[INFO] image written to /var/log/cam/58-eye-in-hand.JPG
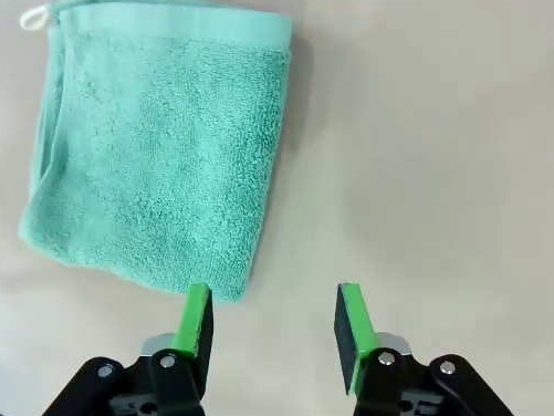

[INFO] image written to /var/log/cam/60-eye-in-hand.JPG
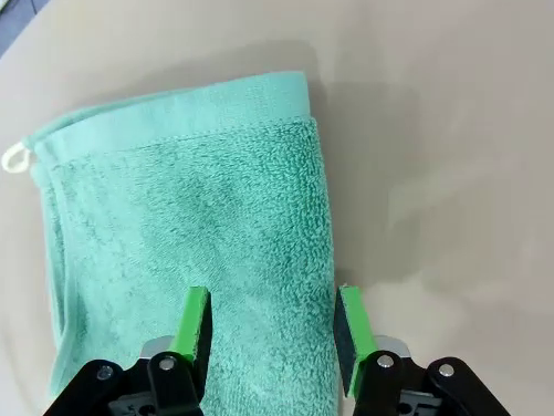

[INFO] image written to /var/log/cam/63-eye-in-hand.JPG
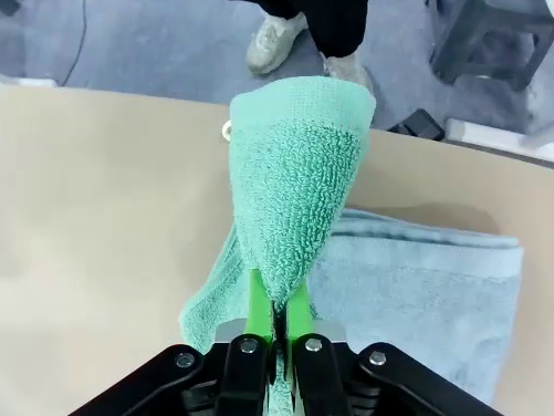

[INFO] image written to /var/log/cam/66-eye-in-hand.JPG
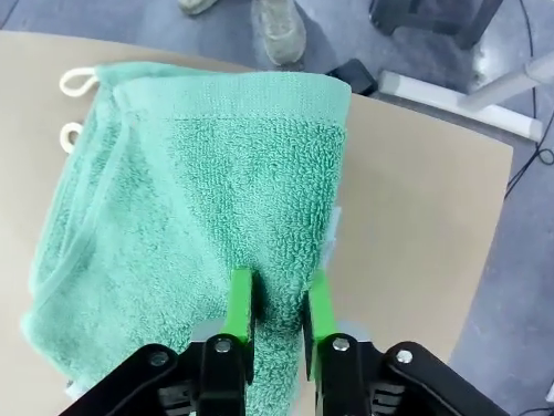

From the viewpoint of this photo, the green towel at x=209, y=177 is 6.3 inches away.
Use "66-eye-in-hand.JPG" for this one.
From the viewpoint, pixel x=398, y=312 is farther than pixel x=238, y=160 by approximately 3.3 inches.
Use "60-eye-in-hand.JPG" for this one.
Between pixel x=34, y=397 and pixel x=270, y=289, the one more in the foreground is pixel x=270, y=289.
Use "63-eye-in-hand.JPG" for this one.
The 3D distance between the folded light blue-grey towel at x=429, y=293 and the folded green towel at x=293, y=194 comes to 6.7 inches.
